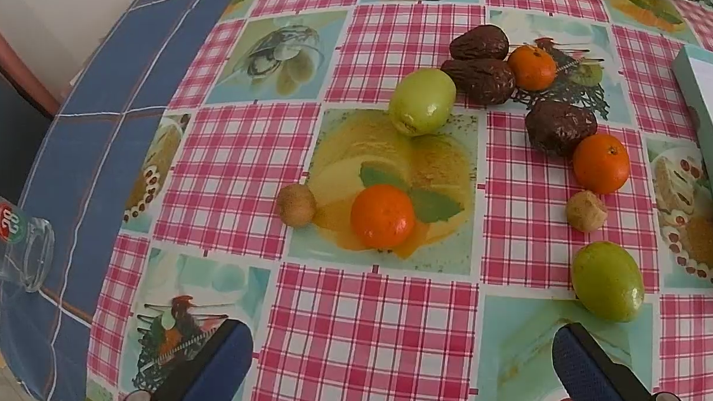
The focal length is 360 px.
Please check if the small brown fruit located at (297, 204)'s width goes beyond 1.3 centimetres. yep
the green fruit located at (607, 279) or the small brown fruit located at (297, 204) nearer to camera Closer: the green fruit
the orange located at (381, 209), width
Use centimeters. Somewhere near 3.6 centimetres.
How far from the small brown fruit located at (297, 204) is the orange located at (381, 209) in centimeters? About 5.3 centimetres.
